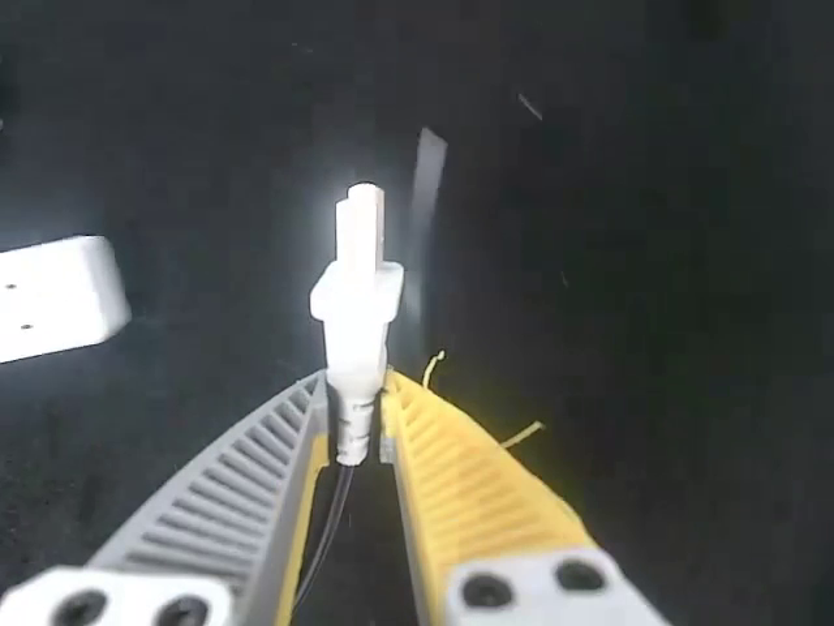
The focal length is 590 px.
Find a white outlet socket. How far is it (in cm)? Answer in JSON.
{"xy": [61, 294], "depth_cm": 16.8}
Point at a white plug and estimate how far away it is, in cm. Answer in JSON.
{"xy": [355, 296], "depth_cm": 11.1}
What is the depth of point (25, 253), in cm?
16.9
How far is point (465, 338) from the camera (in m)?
0.211
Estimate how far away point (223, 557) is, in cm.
7.8
